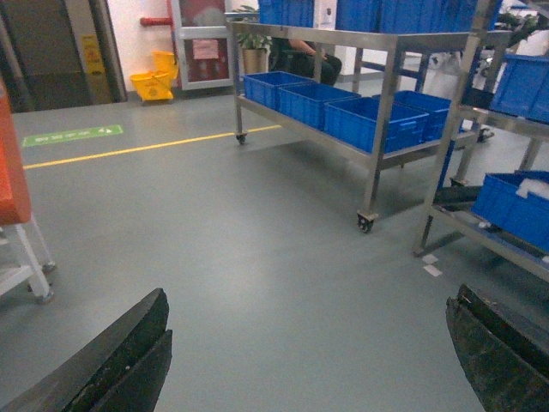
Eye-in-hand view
Operator: At what distance from the camera does the orange-topped white cart near <15, 215> appear? I need it in centimetres. No need to be exact.
Robot: 100 centimetres.
Operator: At what distance from the camera does point <155, 353> appear? I need it in centimetres. No need to be exact.
Robot: 9 centimetres.
Operator: At what distance from the camera does point <530, 128> appear? I need it in centimetres. No need to be exact.
Robot: 105 centimetres.
Operator: At what distance from the camera does point <383, 142> appear? I need it in centimetres. No need to be exact.
Robot: 151 centimetres.
Operator: At what distance from the camera does point <126, 340> appear? I need it in centimetres. No need to be exact.
Robot: 8 centimetres.
Operator: At what distance from the camera does point <443, 32> appear? I need it in centimetres. No need to be exact.
Robot: 148 centimetres.
Operator: Is the gap between the camera and point <33, 233> smaller than 300 centimetres? (Y/N)
Robot: Y.
